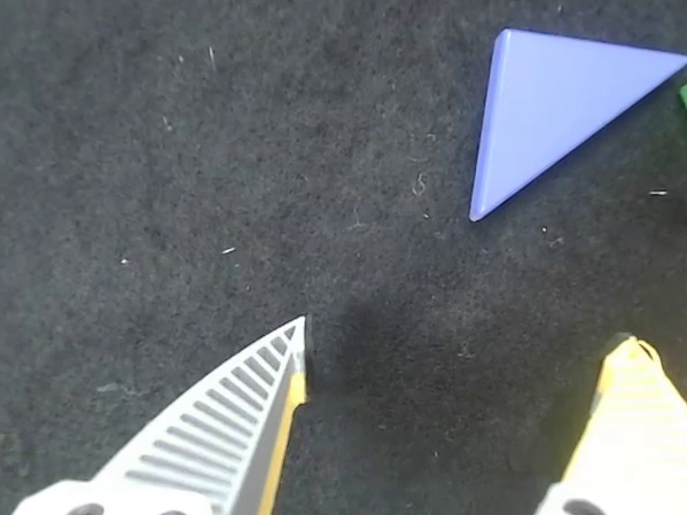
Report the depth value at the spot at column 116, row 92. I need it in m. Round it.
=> about 0.14 m
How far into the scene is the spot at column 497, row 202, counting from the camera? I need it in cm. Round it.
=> about 13 cm
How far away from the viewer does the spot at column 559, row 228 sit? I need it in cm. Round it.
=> about 14 cm
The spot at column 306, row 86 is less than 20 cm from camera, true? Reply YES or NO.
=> YES
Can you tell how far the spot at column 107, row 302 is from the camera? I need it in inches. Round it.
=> about 5 in
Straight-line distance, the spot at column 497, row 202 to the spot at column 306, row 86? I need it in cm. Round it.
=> about 6 cm
